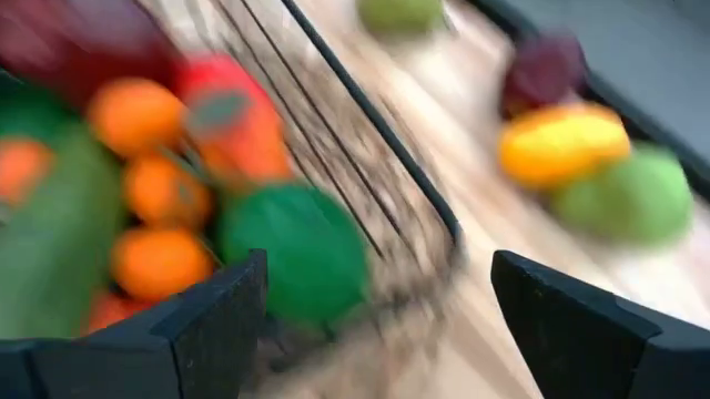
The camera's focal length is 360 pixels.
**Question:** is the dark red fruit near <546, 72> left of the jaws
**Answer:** No

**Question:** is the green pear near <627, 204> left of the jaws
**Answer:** No

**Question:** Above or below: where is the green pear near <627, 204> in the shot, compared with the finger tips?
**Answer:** The green pear near <627, 204> appears above the finger tips in the shot.

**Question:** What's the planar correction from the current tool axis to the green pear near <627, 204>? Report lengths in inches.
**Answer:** It's 7.0 in right and 1.3 in down in the gripper's frame.

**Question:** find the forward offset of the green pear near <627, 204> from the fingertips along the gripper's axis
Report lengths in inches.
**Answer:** Estimated 5.3 in.

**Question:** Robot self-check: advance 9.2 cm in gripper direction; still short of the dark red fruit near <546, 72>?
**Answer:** Yes

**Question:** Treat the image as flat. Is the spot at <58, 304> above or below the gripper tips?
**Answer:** In the image, the spot at <58, 304> is below the gripper tips.

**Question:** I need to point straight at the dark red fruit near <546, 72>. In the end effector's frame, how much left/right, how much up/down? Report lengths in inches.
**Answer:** Go 5.9 in right and 2.0 in up.

